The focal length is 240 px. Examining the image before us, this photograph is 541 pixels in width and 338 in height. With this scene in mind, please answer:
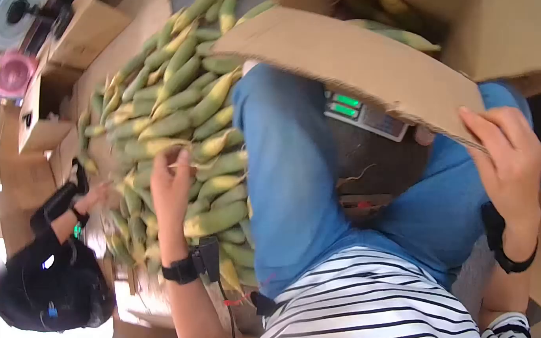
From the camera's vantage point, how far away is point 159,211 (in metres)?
0.311

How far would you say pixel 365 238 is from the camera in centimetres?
36.7

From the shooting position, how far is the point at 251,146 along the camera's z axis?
293 mm

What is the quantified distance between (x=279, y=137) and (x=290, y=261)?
18.3 cm

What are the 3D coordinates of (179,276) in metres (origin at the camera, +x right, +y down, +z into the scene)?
(-0.132, 0.148, 0.302)

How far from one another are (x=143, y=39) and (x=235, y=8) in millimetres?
574

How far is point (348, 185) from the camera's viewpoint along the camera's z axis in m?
0.903

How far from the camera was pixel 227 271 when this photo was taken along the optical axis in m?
0.691

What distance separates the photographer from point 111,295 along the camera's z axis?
75.2 centimetres

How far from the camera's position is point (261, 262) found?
372mm

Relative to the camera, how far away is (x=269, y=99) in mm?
264

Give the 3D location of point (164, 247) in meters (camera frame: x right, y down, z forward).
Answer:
(-0.151, 0.105, 0.305)

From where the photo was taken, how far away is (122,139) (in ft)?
2.669

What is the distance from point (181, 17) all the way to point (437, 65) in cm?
89.2

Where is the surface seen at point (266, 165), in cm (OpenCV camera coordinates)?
(-0.4, -0.5, 28.6)
